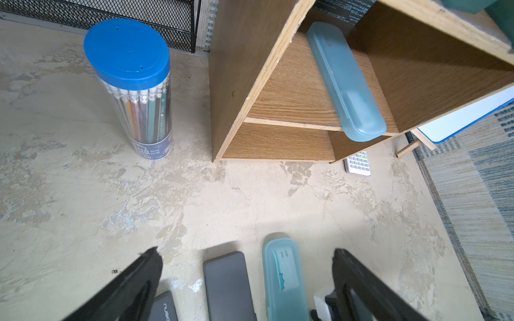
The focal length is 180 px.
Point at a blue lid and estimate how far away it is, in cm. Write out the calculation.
Location: (127, 52)
Opposite edges: (125, 19), (128, 89)
Size in the image = √((128 - 125)² + (89 - 19)²) = 70 px
True size ≈ 6.7 cm
Depth = focal length · true size / size in the image = 180 · 6.7 / 70 = 17.2 cm
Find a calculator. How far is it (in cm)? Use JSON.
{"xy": [356, 163], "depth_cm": 49.2}
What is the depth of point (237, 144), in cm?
37.7
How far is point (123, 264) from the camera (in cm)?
26.9
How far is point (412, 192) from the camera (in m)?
0.559
